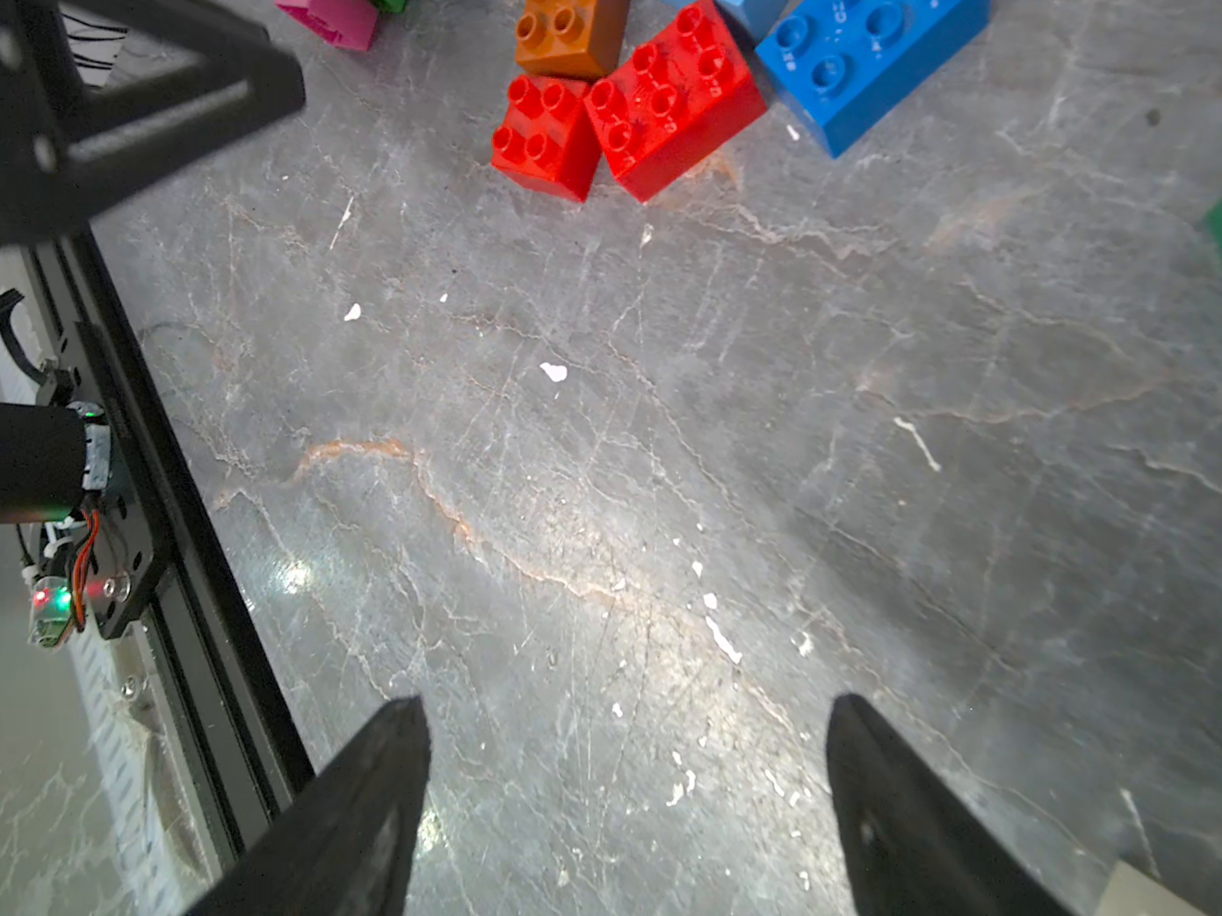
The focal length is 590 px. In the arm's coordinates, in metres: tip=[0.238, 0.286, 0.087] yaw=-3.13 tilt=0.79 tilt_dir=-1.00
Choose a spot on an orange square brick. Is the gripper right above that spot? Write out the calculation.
Orange square brick: at (572, 24)
Where the gripper would land: (760, 636)
Gap right in the image ≈ -0.049 m
Gap up in the image ≈ 0.178 m
Image right, in the arm's axes = (cos(yaw), sin(yaw)) = (cos(-3.13), sin(-3.13)) = (-1.000, -0.012)
Image up, in the arm's axes = (-sin(yaw), cos(yaw)) = (0.012, -1.000)
Move = gap right × image right + gap up × image up = -0.049 × (-1.000, -0.012) + 0.178 × (0.012, -1.000) = (0.051, -0.177) m
New position = tip + move = (0.238, 0.286) + (0.051, -0.177) = (0.289, 0.109) m
Length of the move = √(0.051² + (-0.177)²) = 0.184 m
Lined up (within 0.02 m)? 0.184 ≥ 0.02, so no
